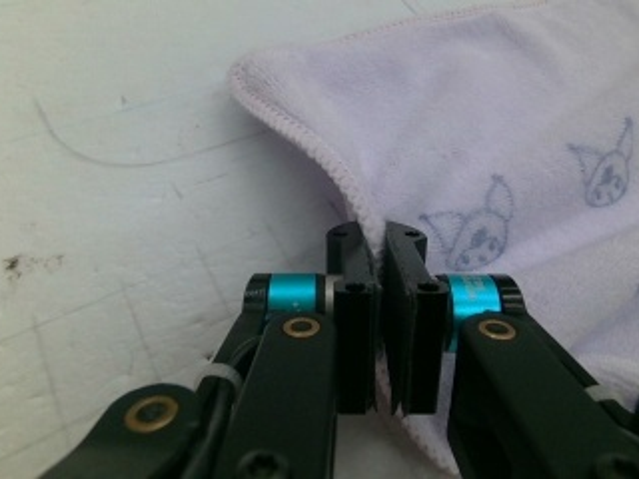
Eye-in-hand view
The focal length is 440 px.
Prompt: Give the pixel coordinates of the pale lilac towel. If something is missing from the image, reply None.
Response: x=546, y=130

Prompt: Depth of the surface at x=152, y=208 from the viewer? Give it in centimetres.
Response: 11.8 cm

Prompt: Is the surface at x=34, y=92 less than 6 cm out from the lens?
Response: No

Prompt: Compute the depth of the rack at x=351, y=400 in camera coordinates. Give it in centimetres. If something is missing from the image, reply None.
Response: None

